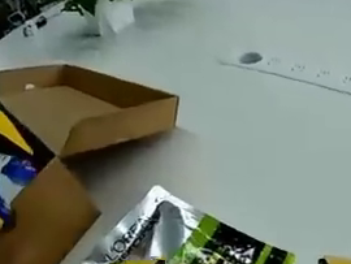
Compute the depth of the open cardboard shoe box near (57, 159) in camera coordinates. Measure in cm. about 22.2 cm
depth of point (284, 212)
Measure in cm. about 22.8 cm
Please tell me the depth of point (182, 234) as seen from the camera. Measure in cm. about 23.8 cm
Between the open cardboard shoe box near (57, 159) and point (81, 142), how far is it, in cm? about 2.6 cm
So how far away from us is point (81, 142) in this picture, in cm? about 22.7 cm
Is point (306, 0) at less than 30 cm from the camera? nope
